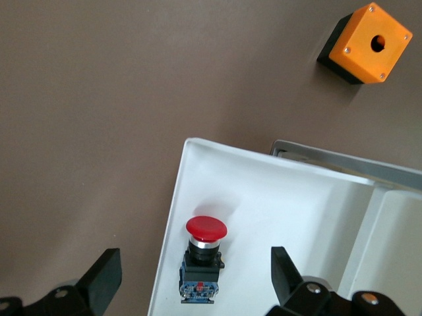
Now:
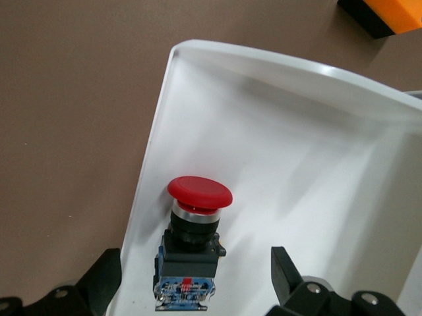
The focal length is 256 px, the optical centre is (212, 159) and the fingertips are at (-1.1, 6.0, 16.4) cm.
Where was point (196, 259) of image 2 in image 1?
[205, 270]
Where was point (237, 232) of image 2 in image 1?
[233, 251]
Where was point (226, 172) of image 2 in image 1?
[224, 212]
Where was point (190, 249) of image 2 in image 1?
[201, 264]
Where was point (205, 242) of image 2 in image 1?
[210, 259]
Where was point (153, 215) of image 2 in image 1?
[178, 241]
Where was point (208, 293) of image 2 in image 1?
[214, 292]
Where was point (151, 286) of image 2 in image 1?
[177, 287]
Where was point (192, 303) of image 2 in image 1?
[204, 298]
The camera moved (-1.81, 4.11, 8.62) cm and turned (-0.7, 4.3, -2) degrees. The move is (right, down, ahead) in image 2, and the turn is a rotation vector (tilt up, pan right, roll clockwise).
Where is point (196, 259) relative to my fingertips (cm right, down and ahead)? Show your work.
In image 1: (205, 270)
Lens distortion: small
Without the rotation = (205, 270) rotated by (0.7, -4.3, 2) degrees = (182, 266)
Parallax in x = 182 - 196 = -14 px
Pixels from centre = 182 - 212 = -30 px
Depth = (focal length × move right - pixels from centre × move ahead) / parallax = (256 × (-1.81) - (-30) × 8.62) / (-14) = (-463.36 - (-258.6)) / (-14) = -204.76 / (-14) = 14.6 cm
Right of the camera = (x - centre x) × depth / focal length = (196 - 212) × 14.6 / 256 = -0.9 cm
Down from the camera = (y - centre y) × depth / focal length = (259 - 159) × 14.6 / 256 = 5.7 cm
Offset = (right, down, depth) - fingertips = (-0.9, 5.7, 14.6) - (-1.1, 6.0, 16.4) = (0.2, -0.3, -1.8) cm
Would closing now pinch that exact spot? yes
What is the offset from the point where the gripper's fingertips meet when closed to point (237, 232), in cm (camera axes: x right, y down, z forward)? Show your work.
In image 1: (233, 251)
Lens distortion: small
Without the rotation = (233, 251) rotated by (0.7, -4.3, 2) degrees = (211, 248)
Parallax in x = 211 - 237 = -26 px
Pixels from centre = 211 - 212 = -1 px
Depth = (focal length × move right - pixels from centre × move ahead) / parallax = (256 × (-1.81) - (-1) × 8.62) / (-26) = (-463.36 - (-8.62)) / (-26) = -454.74 / (-26) = 17.5 cm
Right of the camera = (x - centre x) × depth / focal length = (237 - 212) × 17.5 / 256 = 1.7 cm
Down from the camera = (y - centre y) × depth / focal length = (232 - 159) × 17.5 / 256 = 5.0 cm
Offset = (right, down, depth) - fingertips = (1.7, 5.0, 17.5) - (-1.1, 6.0, 16.4) = (2.8, -1.0, 1.1) cm
Would closing now pinch that exact spot? maybe
